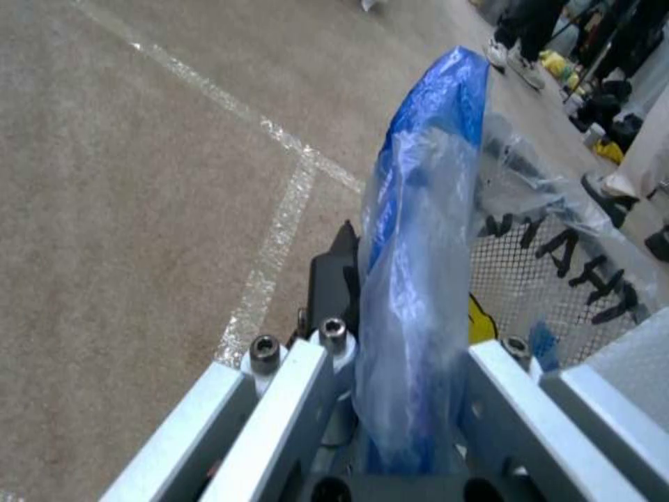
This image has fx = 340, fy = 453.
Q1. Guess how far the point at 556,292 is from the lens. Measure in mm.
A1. 186 mm

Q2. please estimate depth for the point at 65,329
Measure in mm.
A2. 374 mm

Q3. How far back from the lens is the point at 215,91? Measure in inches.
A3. 28 in

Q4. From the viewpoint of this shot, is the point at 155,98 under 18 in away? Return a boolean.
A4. false

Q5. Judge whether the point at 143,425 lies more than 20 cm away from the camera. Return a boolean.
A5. true

